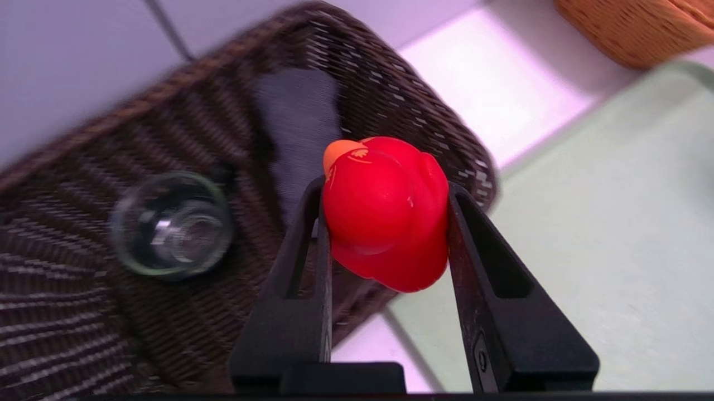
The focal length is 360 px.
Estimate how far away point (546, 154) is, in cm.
32.3
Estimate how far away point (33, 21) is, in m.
0.176
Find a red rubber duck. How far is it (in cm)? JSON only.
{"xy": [385, 215], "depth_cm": 9.7}
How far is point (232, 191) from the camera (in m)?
0.306
